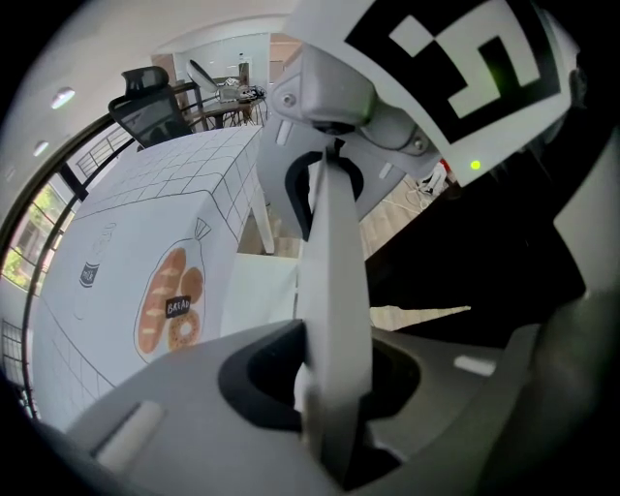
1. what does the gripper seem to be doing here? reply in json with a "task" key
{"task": "gripping a flat, pale grey-white piece between its fingers"}
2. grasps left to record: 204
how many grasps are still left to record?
204 grasps
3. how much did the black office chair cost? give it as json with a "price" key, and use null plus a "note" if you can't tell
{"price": null, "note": "can't tell the price from a photo"}
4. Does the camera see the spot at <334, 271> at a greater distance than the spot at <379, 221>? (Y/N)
N
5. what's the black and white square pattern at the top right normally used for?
it's a marker that lets a camera track position and orientation.
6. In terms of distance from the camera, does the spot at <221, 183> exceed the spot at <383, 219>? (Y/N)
N
